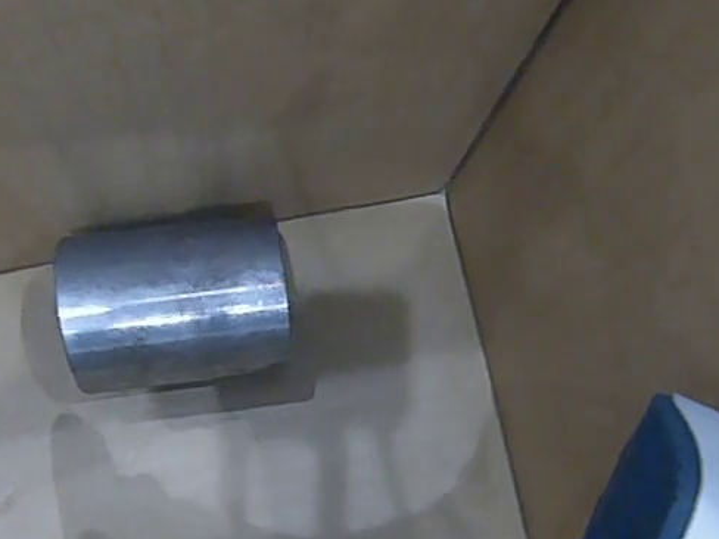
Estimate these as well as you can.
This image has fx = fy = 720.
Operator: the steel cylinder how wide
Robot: 5.2 centimetres
